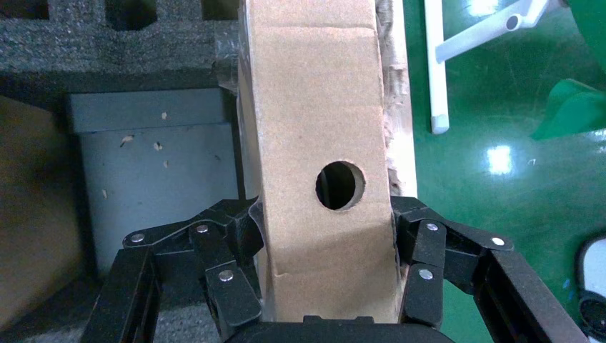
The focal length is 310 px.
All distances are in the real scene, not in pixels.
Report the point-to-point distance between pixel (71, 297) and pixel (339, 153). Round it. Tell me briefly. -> Around 35 cm, point to point.
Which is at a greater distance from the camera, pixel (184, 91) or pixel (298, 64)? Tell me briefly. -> Pixel (184, 91) is further away.
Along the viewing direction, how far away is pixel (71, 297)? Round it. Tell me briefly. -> It's roughly 31 cm from the lens.
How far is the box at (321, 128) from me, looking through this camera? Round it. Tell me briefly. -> I'd say 12 cm.
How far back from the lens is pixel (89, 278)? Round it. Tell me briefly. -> Pixel (89, 278) sits about 34 cm away.
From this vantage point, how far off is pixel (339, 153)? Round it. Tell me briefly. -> Somewhere near 12 cm.
